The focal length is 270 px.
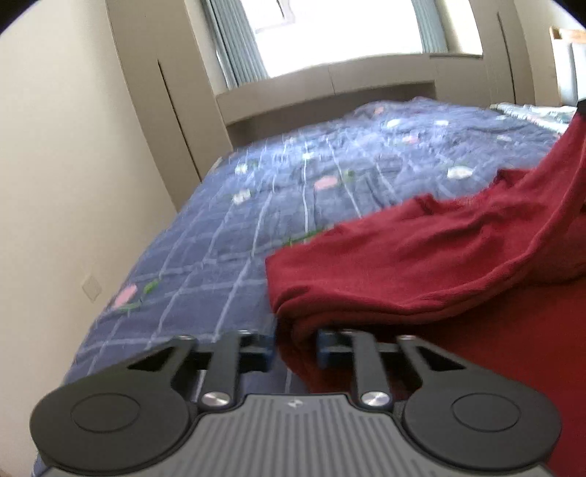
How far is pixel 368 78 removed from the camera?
52.59 inches

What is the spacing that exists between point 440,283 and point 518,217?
123 millimetres

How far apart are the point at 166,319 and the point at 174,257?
0.451 ft

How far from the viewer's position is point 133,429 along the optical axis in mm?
44

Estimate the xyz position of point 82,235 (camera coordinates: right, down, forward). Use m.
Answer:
(-0.930, -0.084, 0.912)

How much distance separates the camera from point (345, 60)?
1283 mm

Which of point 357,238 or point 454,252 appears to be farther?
point 357,238

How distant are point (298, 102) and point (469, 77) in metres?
1.191

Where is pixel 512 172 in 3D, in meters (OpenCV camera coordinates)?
(0.294, -0.112, 0.271)

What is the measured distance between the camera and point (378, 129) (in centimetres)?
74.2

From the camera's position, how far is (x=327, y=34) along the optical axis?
162.4 centimetres

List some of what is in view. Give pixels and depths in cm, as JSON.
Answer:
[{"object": "blue checked quilt", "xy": [256, 228], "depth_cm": 36.5}]

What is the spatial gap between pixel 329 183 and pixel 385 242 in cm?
24.1

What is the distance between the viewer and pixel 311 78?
4.430ft

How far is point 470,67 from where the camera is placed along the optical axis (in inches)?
47.58

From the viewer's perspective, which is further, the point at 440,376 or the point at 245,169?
the point at 245,169

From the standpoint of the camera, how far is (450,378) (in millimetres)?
64
